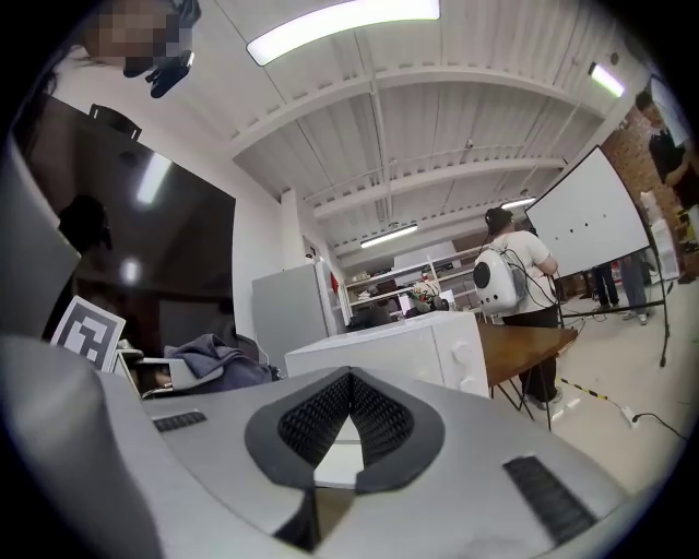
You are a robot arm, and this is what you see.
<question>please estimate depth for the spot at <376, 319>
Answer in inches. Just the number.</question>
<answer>127.3</answer>
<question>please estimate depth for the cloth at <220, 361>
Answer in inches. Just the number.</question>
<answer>5.9</answer>
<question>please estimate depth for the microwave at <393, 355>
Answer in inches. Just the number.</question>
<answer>12.4</answer>
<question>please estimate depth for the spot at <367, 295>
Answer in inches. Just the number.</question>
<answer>149.8</answer>
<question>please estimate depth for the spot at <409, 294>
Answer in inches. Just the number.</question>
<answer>74.8</answer>
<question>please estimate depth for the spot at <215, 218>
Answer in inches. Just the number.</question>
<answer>20.8</answer>
